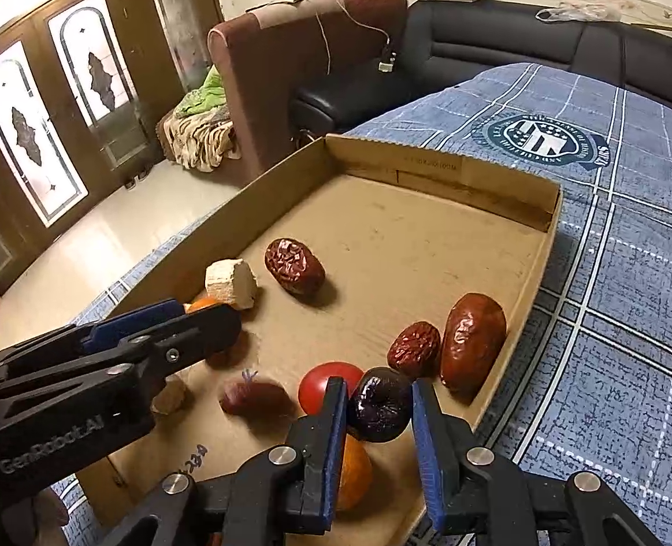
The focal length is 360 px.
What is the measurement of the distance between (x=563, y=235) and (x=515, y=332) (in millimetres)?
125

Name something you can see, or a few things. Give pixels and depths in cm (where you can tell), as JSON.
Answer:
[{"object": "dark plum", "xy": [379, 412], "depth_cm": 10.9}, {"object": "tomato", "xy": [312, 389], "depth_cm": 14.3}, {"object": "blurred red date", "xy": [254, 397], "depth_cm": 15.9}, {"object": "shallow cardboard tray", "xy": [541, 252]}]

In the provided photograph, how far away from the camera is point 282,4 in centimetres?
113.0

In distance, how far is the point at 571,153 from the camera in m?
0.280

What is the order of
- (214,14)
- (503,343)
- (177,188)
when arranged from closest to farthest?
(503,343) → (177,188) → (214,14)

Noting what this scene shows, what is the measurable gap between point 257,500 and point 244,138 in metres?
1.576

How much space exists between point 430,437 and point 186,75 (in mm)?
3467

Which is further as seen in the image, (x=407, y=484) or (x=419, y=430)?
(x=407, y=484)

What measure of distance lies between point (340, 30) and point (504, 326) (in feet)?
5.175

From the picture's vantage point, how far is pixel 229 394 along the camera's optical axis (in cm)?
16.3

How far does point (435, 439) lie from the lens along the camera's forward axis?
0.261ft

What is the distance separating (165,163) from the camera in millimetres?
2716

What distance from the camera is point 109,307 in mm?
244

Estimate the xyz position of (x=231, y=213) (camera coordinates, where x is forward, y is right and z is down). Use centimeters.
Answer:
(25.2, -7.7, -4.4)

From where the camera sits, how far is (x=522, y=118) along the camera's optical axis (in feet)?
1.117

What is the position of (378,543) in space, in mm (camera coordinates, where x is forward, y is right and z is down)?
(112, 14, 108)

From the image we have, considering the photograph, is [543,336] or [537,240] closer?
[543,336]

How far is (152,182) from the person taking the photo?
2.490 meters
